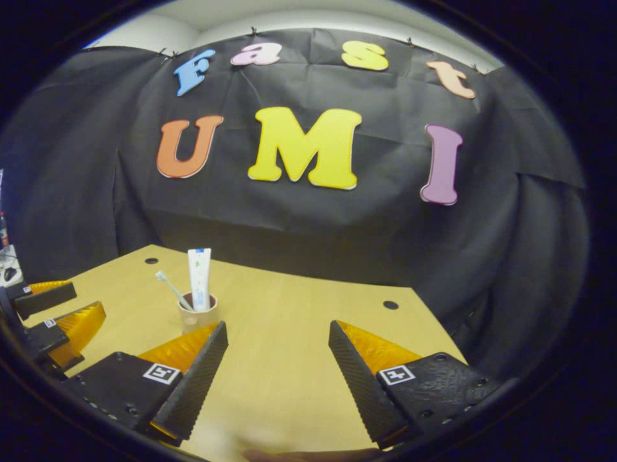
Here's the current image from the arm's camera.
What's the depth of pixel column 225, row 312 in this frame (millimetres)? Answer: 456 mm
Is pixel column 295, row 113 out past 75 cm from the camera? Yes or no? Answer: No
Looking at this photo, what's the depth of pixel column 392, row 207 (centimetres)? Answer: 57.2 cm
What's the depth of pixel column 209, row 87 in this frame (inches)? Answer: 21.9 in
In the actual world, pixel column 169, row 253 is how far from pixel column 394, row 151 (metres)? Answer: 0.943 m
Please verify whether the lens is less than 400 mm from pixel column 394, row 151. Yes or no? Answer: No
